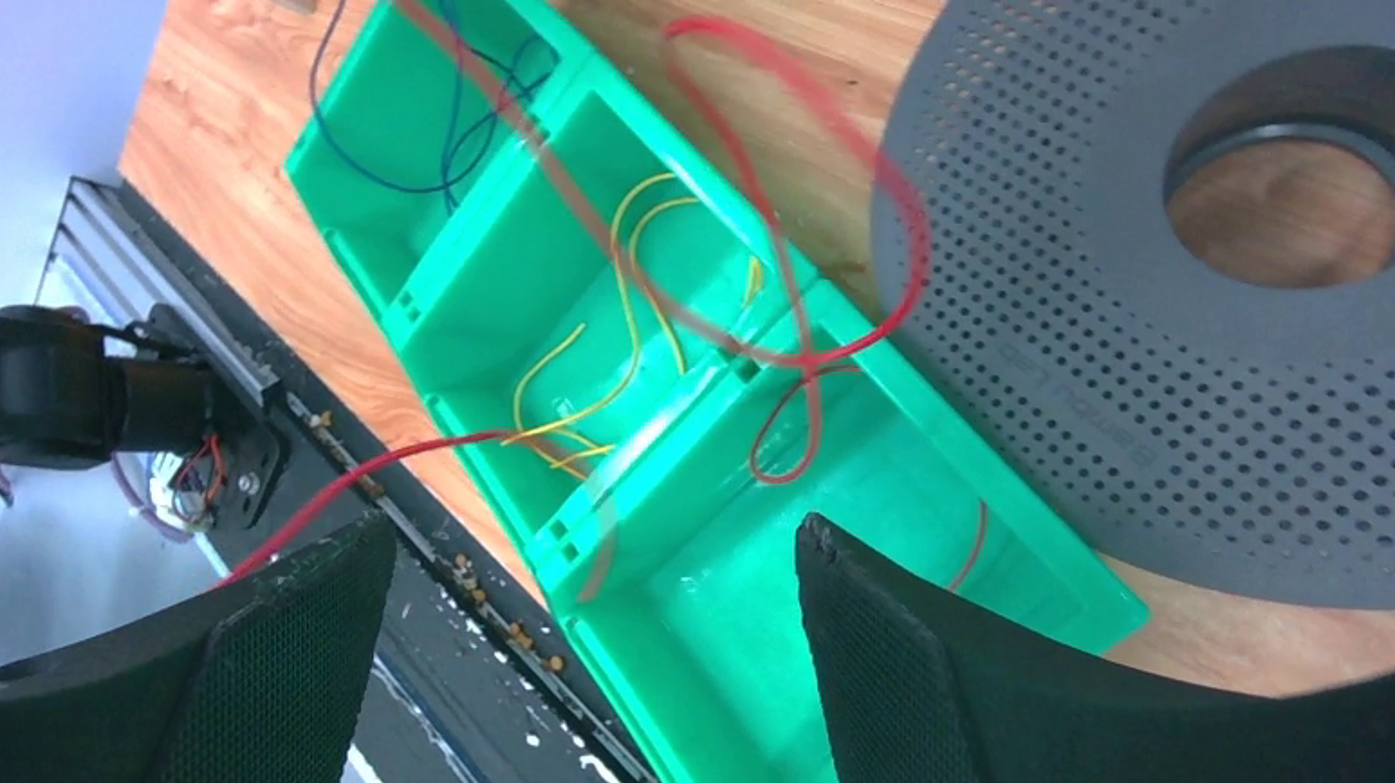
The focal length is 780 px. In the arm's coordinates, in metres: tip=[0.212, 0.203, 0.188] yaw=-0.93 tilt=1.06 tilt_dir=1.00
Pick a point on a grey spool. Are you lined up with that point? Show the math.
Grey spool: pixel (1179, 392)
Going straight down, the gripper lands at: (854, 514)
Error right in the picture: about 0.101 m
Error up in the picture: about 0.031 m
Picture right, in the arm's axes = (cos(yaw), sin(yaw)) = (cos(-0.93), sin(-0.93)) = (0.598, -0.802)
Picture up, in the arm's axes = (-sin(yaw), cos(yaw)) = (0.802, 0.598)
Move = error right * picture right + error up * picture up = 0.101 * (0.598, -0.802) + 0.031 * (0.802, 0.598) = (0.085, -0.062) m
Goal = tip + move = (0.212, 0.203) + (0.085, -0.062) = (0.297, 0.141) m
Length of the move = sqrt(0.085^2 + (-0.062)^2) = 0.105 m
Lined up (within 0.02 m)? 0.105 >= 0.02, so no
